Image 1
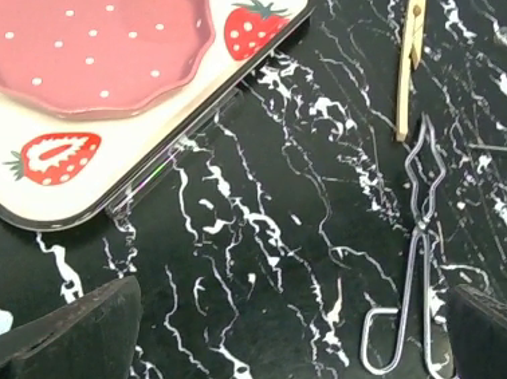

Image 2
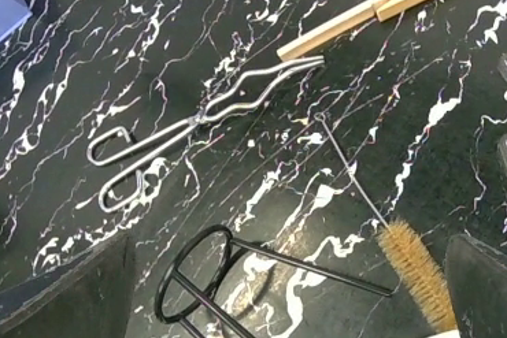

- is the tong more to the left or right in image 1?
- right
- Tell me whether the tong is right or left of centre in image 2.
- left
